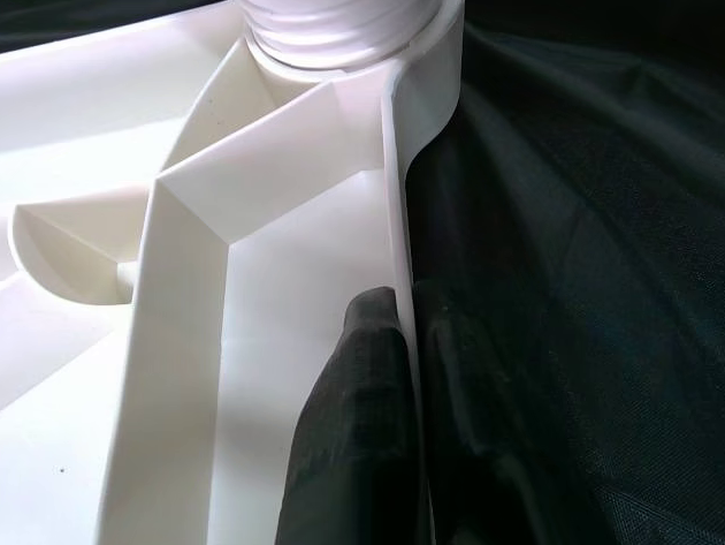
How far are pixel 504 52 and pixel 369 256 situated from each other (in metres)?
0.105

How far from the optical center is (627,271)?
0.442ft

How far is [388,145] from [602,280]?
0.075 meters

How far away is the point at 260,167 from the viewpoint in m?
0.147

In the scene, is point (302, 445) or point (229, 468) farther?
point (229, 468)

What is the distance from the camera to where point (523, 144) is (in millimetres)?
162

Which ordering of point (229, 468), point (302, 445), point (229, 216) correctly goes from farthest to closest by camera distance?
point (229, 216), point (229, 468), point (302, 445)

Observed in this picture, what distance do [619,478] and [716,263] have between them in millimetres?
68

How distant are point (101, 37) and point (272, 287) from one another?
108 mm

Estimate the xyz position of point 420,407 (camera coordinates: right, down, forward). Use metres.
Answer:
(0.009, 0.020, 0.069)

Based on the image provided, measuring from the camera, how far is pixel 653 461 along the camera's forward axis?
0.110 metres

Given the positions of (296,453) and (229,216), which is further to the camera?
(229,216)

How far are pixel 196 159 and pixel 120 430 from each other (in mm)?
76

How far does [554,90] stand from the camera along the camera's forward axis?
0.569ft

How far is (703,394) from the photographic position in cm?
11.6

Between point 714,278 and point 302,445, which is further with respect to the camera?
point 714,278

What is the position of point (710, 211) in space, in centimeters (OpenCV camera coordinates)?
(10.5, -1.8, 13.8)

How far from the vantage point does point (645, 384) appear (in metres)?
0.119

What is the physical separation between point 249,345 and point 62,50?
0.128m

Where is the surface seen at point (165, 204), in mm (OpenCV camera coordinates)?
(-60, -21, 142)

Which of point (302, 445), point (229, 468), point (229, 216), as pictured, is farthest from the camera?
point (229, 216)

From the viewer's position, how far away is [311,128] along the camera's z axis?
143 mm

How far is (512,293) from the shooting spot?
13.7 centimetres
